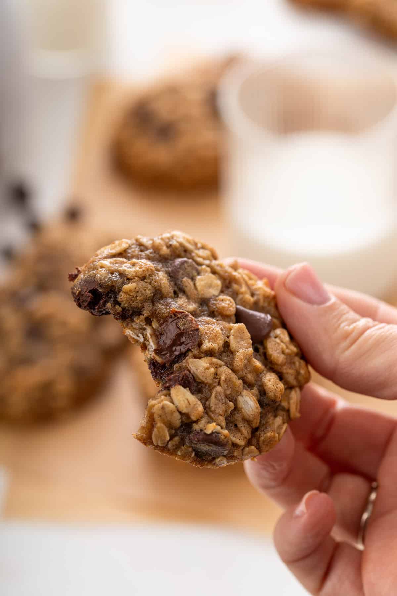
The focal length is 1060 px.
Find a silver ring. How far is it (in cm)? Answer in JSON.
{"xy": [367, 515], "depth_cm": 32.4}
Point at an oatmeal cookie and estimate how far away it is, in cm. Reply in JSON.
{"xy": [198, 346], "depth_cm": 26.0}
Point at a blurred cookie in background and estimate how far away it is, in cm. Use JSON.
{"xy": [174, 130], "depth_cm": 49.7}
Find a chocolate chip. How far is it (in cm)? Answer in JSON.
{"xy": [177, 335], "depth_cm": 25.7}
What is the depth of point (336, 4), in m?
0.59
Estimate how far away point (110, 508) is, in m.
0.39
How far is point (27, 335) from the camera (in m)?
0.42
